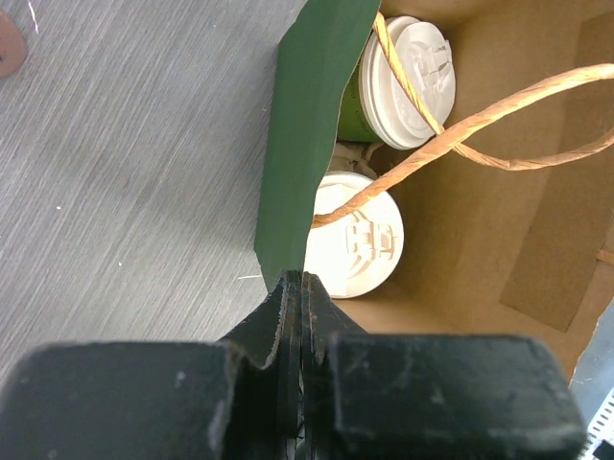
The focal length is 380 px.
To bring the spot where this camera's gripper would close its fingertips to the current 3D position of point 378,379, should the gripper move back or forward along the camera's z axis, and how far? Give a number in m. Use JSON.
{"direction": "back", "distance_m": 0.117}

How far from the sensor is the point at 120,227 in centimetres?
35.4

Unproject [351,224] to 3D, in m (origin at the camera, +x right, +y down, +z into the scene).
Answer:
(0.029, -0.005, 0.253)

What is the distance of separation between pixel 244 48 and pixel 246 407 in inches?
14.57

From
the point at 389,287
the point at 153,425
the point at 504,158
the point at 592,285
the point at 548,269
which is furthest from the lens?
the point at 389,287

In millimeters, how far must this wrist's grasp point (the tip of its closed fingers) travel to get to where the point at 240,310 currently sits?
266

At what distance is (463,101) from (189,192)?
252 millimetres

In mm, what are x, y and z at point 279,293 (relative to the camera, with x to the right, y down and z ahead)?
(-9, 19, 115)

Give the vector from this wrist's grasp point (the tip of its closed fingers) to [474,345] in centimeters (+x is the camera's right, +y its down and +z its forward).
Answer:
(1.9, -0.8, -11.5)

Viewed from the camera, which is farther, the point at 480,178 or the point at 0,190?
the point at 0,190

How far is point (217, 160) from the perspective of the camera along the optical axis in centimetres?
36.5

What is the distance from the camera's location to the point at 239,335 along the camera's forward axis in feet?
0.274

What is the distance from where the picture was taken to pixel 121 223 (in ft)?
1.161

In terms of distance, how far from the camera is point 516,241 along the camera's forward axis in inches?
8.17

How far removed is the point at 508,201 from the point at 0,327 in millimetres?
433

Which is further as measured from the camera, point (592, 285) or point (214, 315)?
point (214, 315)

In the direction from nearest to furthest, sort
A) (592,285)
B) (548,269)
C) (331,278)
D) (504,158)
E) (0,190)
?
(592,285), (548,269), (504,158), (331,278), (0,190)

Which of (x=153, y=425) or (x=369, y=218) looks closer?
(x=153, y=425)

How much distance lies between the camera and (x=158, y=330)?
380mm

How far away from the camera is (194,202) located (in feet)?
1.204

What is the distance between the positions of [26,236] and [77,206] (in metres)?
0.051

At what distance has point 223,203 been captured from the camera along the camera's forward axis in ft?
1.227

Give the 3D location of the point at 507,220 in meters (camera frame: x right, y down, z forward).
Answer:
(0.116, -0.007, 0.217)

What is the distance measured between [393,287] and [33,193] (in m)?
0.324

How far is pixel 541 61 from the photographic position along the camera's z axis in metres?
0.208

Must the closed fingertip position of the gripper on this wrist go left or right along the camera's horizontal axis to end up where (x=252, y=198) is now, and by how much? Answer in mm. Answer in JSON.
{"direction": "left", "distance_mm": 52}

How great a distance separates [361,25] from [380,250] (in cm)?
15.5
